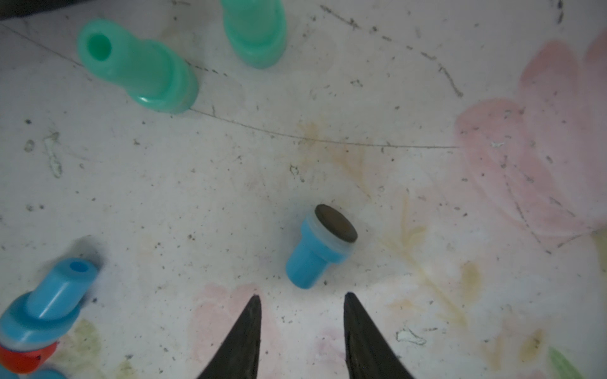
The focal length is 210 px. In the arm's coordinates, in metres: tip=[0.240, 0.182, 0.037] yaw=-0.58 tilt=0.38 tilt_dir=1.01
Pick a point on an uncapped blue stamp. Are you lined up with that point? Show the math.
Uncapped blue stamp: pixel (320, 247)
Going straight down, the gripper lands at: (302, 295)
Gap right in the image ≈ 0.007 m
Gap up in the image ≈ 0.025 m
Image right, in the arm's axes = (cos(yaw), sin(yaw)) = (cos(-0.58), sin(-0.58)) = (0.836, -0.548)
Image up, in the arm's axes = (-sin(yaw), cos(yaw)) = (0.548, 0.836)
Move = gap right × image right + gap up × image up = 0.007 × (0.836, -0.548) + 0.025 × (0.548, 0.836) = (0.020, 0.017) m
New position = tip + move = (0.240, 0.182) + (0.020, 0.017) = (0.260, 0.199) m
Distance to move = √(0.020² + 0.017²) = 0.026 m
Lined up (within 0.02 m)? 0.026 ≥ 0.02, so no
